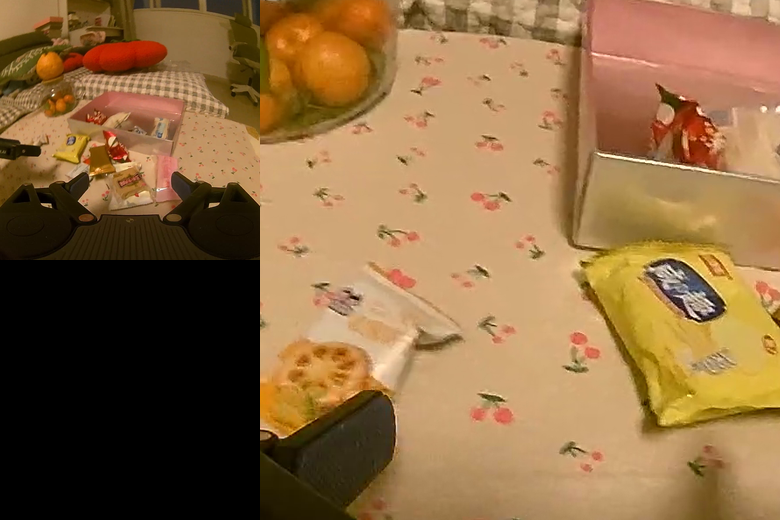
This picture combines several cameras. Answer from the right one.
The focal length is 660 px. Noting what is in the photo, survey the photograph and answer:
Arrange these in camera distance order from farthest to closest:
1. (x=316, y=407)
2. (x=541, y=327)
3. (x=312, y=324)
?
(x=541, y=327), (x=312, y=324), (x=316, y=407)

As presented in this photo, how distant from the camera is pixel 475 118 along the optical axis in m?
0.343

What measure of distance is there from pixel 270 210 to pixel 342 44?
0.101m

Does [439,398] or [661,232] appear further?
[661,232]

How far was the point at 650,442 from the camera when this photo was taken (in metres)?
0.206

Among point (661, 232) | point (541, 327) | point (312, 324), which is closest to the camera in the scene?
point (312, 324)

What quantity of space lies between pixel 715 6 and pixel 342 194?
0.292 metres

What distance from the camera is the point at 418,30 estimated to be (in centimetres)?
41.2

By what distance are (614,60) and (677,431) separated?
0.274 meters

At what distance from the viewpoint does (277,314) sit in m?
0.234

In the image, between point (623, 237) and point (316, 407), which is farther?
point (623, 237)

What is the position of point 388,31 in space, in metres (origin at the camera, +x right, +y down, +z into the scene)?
(-0.076, -0.126, 0.344)

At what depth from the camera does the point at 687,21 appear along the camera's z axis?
0.391m

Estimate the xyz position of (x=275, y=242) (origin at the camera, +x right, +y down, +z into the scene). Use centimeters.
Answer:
(-10.3, -0.7, 26.1)

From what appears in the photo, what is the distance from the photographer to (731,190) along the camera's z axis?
0.803 ft

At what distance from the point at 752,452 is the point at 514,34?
32.1 cm

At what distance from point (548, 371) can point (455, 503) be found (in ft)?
0.197

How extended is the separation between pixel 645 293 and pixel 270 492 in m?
0.167

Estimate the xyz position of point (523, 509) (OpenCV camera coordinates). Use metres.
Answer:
(0.000, 0.074, 0.186)

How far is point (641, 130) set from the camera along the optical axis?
1.141 ft

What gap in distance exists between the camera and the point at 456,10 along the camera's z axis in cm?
41.3

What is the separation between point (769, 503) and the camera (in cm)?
18.9
